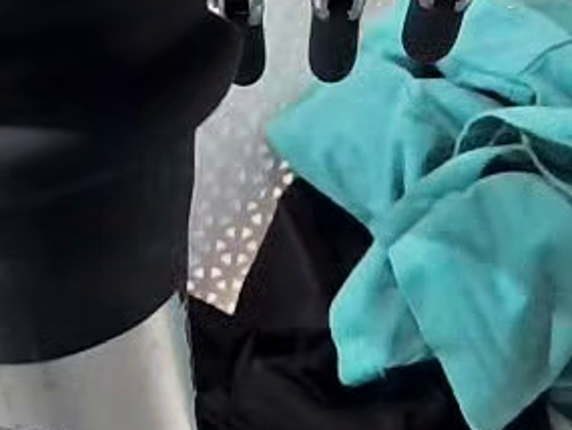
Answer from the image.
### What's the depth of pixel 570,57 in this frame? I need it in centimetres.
23.5

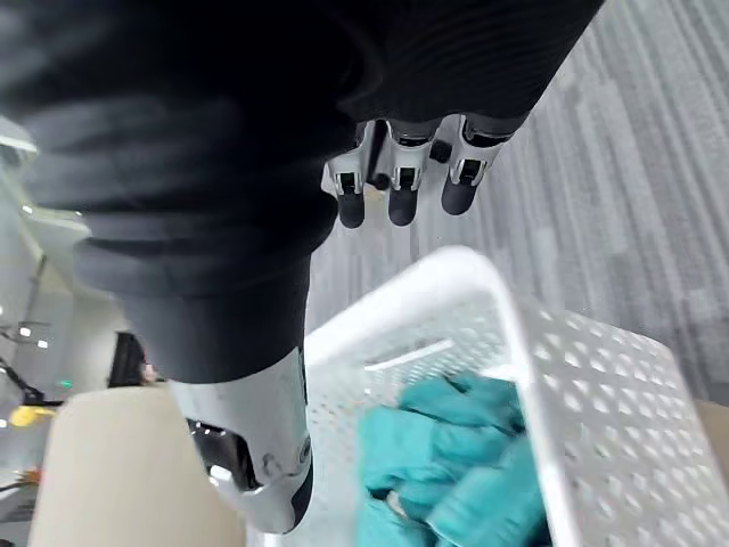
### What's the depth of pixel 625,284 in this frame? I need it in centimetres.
55.8

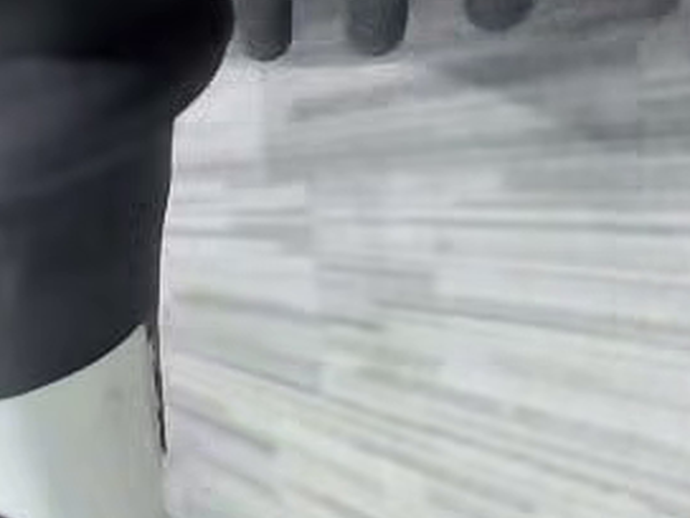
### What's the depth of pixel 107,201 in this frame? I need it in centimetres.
5.8

